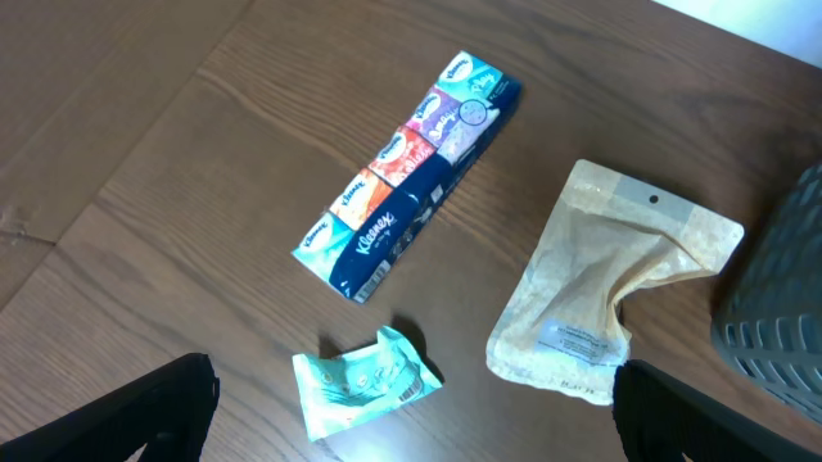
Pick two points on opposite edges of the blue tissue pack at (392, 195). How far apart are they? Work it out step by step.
Physical span ~ 26.5 cm
Opposite edges: (325, 282), (493, 68)
Span in pixels = sqrt((493 - 325)**2 + (282 - 68)**2) = 272 px
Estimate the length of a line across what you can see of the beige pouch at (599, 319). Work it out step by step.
Physical span ~ 20.4 cm
Opposite edges: (564, 392), (662, 191)
Span in pixels = sqrt((662 - 564)**2 + (392 - 191)**2) = 224 px
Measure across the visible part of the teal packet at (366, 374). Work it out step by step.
Physical span ~ 11.1 cm
Opposite edges: (300, 399), (418, 356)
Span in pixels = sqrt((418 - 300)**2 + (399 - 356)**2) = 126 px
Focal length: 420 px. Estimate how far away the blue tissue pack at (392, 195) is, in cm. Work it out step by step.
Distance = focal length * physical span / span in pixels = 420 * 26.5 / 272 = 40.9 cm
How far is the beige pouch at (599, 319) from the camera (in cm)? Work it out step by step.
Distance = focal length * physical span / span in pixels = 420 * 20.4 / 224 = 38.2 cm
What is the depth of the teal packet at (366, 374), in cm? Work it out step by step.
Distance = focal length * physical span / span in pixels = 420 * 11.1 / 126 = 37.0 cm
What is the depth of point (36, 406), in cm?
43.1
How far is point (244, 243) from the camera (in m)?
0.452
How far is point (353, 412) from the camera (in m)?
0.363
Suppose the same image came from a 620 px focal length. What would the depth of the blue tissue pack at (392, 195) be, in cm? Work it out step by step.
Distance = focal length * physical span / span in pixels = 620 * 26.5 / 272 = 60.4 cm
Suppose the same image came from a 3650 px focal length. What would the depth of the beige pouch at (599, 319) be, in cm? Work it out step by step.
Distance = focal length * physical span / span in pixels = 3650 * 20.4 / 224 = 332.4 cm
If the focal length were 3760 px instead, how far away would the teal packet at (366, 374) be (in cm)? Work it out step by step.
Distance = focal length * physical span / span in pixels = 3760 * 11.1 / 126 = 331.2 cm
